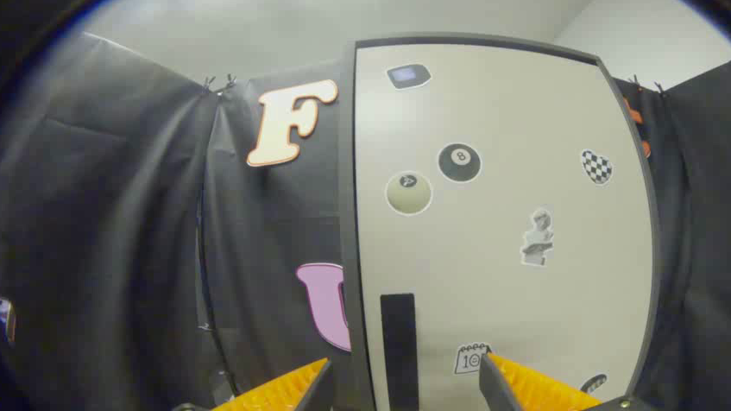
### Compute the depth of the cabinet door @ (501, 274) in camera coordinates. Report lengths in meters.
Its depth is about 0.237 m.

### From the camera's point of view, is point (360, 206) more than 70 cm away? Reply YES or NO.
NO

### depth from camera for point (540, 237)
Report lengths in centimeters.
Point (540, 237) sits about 23.8 cm away.

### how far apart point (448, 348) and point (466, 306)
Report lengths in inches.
It's about 2.1 in.

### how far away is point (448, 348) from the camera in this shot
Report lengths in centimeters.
About 22.9 cm.

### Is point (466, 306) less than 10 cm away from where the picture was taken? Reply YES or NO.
NO

